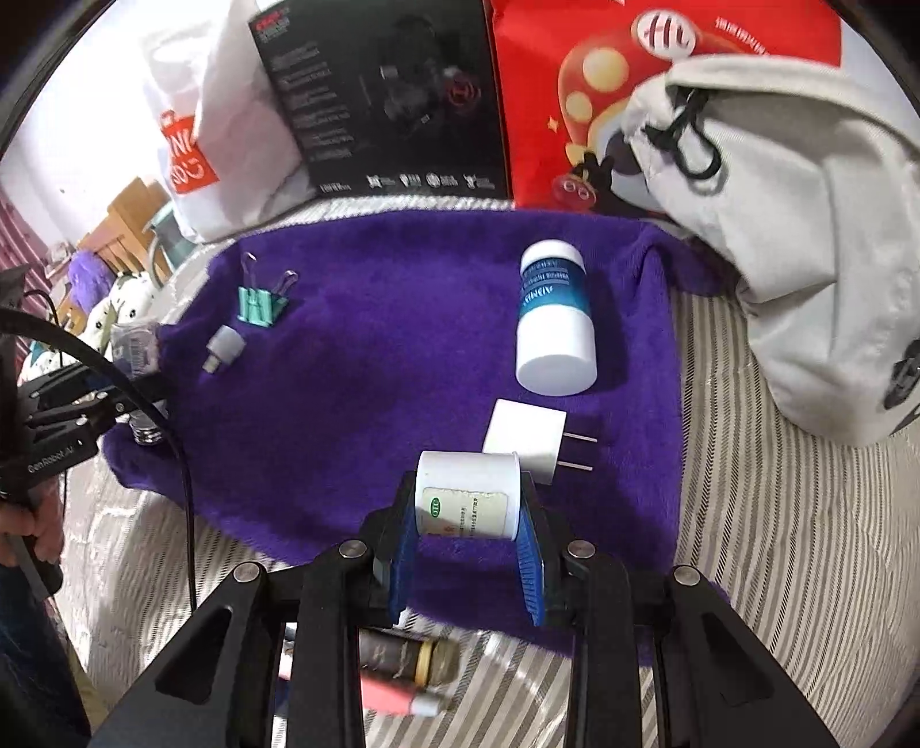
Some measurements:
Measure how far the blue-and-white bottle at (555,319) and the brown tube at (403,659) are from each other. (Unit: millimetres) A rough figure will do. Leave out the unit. 157
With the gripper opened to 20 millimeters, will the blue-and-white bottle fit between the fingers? no
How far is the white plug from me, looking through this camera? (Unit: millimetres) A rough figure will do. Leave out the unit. 131
